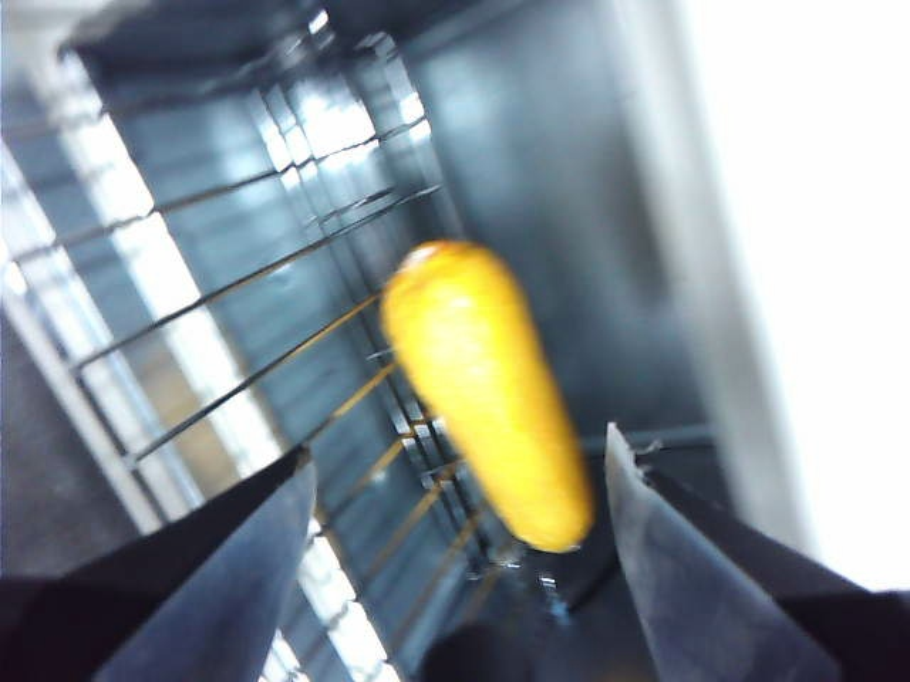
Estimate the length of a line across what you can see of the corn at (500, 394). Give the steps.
Real size ≈ 4.4 cm
Edges: (440, 421), (552, 373)
Size in the image = sqrt((552 - 440)^2 + (421 - 373)^2) = 122 px
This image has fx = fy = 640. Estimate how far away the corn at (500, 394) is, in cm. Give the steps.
Depth = focal length * real size / size in the image = 640 * 4.4 / 122 = 23.1 cm
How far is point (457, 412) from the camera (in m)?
0.223
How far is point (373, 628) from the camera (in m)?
0.095
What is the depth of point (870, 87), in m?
0.125
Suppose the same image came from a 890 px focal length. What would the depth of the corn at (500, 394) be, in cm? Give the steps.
Depth = focal length * real size / size in the image = 890 * 4.4 / 122 = 32.1 cm
